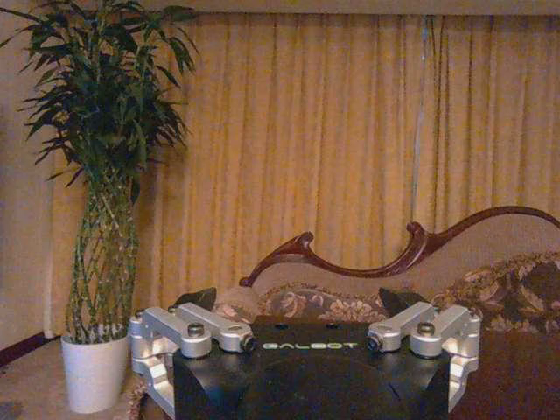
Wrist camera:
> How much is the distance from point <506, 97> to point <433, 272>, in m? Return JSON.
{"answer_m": 1.40}
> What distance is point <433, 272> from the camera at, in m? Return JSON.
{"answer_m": 1.72}
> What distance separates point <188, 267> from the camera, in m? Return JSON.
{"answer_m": 2.37}
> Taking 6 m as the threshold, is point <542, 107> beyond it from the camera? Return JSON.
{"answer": false}
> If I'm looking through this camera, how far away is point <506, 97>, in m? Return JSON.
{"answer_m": 2.26}
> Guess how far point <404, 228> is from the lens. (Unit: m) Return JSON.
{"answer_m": 2.27}
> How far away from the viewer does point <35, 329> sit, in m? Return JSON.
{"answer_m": 2.32}
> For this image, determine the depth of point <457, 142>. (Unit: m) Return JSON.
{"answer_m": 2.27}
